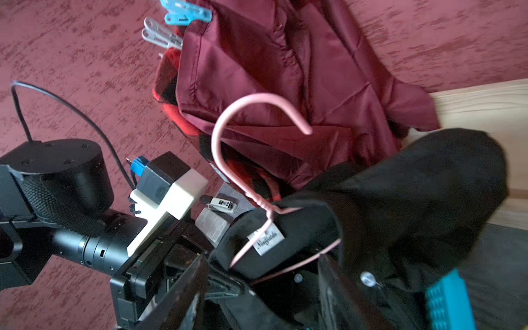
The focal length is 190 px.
Question: up or down in the picture so the gripper points at the blue clothespin near (184, 11)
Answer: up

Question: To grab the blue clothespin near (184, 11), do I steer left or right?
Answer: left

Question: Advance the TCP 0.1 metres along its approach direction: would it remain short of the blue clothespin near (184, 11)? True or false?
Answer: True.

